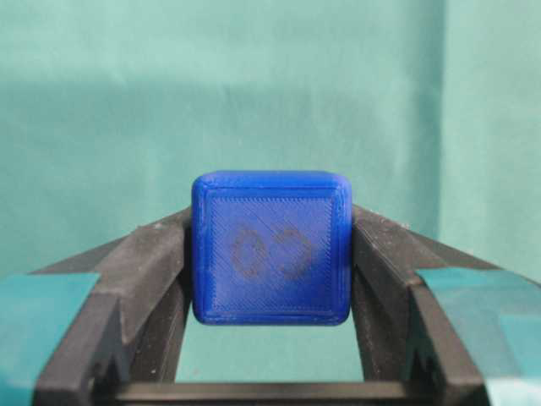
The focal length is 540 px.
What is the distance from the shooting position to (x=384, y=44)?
276 millimetres

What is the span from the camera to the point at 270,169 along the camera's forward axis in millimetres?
273

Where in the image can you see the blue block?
(271,249)

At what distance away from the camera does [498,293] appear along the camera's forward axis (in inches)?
3.68

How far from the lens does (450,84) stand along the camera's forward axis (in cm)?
27.6

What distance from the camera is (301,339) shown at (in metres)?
0.270

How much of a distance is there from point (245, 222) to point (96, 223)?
15.7 centimetres

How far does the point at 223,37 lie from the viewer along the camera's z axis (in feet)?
0.895

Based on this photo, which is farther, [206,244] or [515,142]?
[515,142]

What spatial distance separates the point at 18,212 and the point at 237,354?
130mm

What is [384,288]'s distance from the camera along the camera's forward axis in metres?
0.106

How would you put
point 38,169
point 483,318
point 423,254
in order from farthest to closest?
point 38,169, point 423,254, point 483,318

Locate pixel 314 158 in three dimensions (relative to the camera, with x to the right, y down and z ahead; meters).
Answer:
(0.027, -0.021, 0.274)

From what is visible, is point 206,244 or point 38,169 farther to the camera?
point 38,169

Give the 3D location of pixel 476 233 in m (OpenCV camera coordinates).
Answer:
(0.110, 0.017, 0.275)

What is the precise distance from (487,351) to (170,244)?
73mm

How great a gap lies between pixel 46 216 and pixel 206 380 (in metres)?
0.114

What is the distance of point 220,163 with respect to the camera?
0.893 feet
